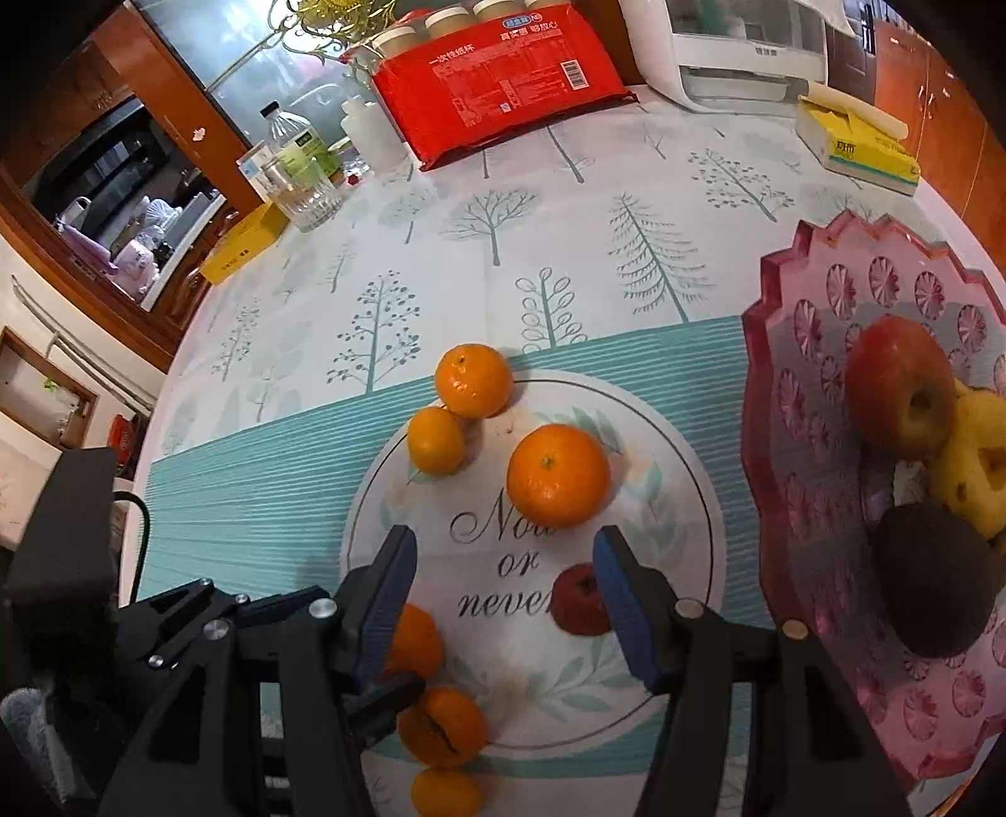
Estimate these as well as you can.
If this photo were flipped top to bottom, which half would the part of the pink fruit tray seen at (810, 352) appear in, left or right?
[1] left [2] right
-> [2] right
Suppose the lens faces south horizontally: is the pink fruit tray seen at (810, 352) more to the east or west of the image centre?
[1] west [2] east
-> [1] west
